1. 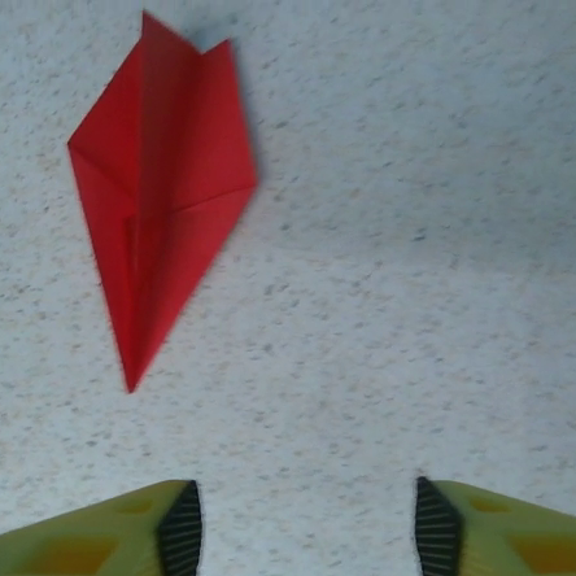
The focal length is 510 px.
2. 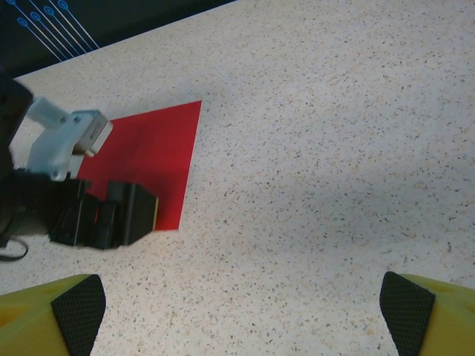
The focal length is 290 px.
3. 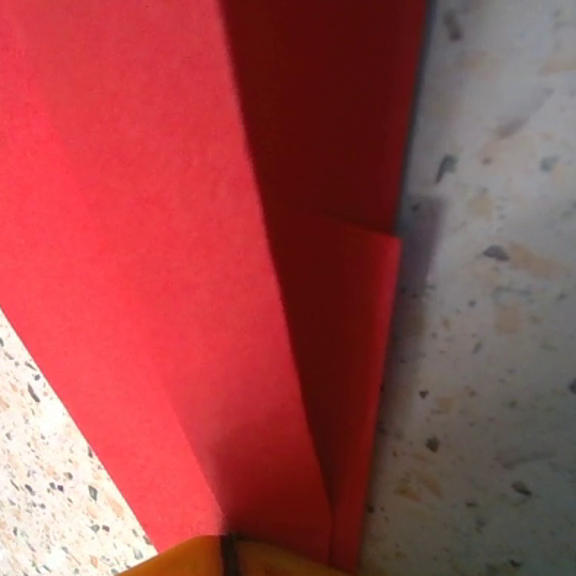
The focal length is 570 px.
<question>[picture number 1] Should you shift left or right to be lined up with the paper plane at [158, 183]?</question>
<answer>To grasp the paper plane at [158, 183], the jaws have to slide left.</answer>
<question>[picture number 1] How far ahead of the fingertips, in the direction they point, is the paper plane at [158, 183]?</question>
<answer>The approach-axis offset between the TCP and the paper plane at [158, 183] is 204 millimeters.</answer>
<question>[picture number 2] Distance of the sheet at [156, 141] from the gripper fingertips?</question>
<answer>Distance from the claw tips to the sheet at [156, 141] is estimated at 337 millimeters.</answer>
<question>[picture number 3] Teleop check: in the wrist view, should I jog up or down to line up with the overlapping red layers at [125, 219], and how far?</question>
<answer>The vertical component of the overlapping red layers at [125, 219]'s offset from the gripper axis, in the wrist image, is 56 millimeters up.</answer>
